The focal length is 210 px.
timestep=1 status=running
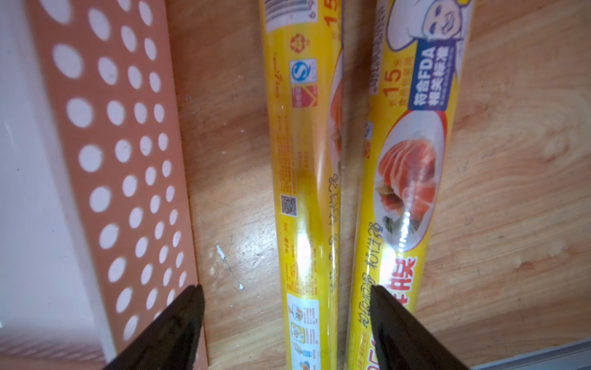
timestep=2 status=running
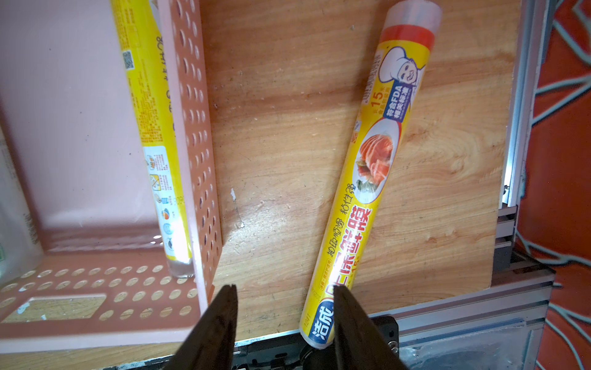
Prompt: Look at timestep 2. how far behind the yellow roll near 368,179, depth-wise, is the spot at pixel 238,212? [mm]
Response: Roughly 41 millimeters.

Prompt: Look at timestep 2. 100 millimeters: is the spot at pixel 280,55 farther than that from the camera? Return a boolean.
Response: true

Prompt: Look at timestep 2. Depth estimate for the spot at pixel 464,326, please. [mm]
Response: 289 millimeters from the camera.

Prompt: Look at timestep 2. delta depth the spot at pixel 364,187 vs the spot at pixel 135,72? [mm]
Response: Roughly 45 millimeters farther from the camera.

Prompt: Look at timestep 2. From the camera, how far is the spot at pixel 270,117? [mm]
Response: Looks like 197 millimeters.

